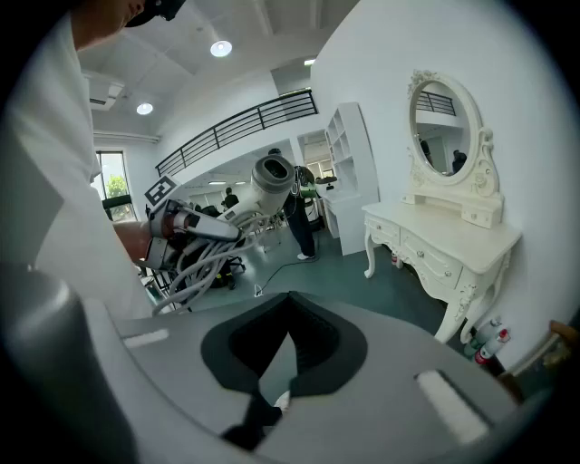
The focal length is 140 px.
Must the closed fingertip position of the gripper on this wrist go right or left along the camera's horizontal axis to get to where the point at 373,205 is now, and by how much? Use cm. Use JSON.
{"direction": "right", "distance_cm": 69.0}

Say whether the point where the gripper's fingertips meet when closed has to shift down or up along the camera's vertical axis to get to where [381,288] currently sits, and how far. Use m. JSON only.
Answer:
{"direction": "down", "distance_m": 0.512}

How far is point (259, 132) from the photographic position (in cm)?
363.4

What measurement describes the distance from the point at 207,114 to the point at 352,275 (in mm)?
6034

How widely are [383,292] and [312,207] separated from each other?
2.373 meters

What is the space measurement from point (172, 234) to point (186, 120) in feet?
20.943

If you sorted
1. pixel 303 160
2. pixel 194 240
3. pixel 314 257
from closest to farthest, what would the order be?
pixel 194 240, pixel 314 257, pixel 303 160

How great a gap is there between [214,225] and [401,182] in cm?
150.5

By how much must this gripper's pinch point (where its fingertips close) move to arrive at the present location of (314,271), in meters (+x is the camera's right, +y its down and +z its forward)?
(0.330, 0.491, 1.639)

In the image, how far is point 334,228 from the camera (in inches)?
90.85

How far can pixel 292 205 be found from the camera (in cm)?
183.8

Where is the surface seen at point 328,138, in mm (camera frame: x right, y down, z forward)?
(707, -1674, 2154)

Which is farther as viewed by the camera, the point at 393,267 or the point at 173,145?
the point at 173,145

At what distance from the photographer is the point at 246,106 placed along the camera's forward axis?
10.814 feet

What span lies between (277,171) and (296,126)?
14.254 ft

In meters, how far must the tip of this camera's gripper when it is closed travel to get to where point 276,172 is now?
0.177

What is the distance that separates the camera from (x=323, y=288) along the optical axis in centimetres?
140.6

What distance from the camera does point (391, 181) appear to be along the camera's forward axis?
3.954 ft

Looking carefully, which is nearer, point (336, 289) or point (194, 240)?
point (194, 240)

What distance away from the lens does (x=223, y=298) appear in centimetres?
168.4

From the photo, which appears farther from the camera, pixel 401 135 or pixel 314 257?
pixel 314 257

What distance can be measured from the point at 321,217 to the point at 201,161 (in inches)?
182.11

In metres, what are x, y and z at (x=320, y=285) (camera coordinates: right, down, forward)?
(0.352, 0.626, 1.477)

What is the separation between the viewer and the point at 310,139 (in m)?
3.769

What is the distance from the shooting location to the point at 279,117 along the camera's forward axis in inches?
134.34

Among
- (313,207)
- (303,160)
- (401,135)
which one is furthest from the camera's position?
(303,160)

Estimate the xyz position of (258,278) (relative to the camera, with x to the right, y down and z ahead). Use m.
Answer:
(-0.460, 0.723, 1.945)
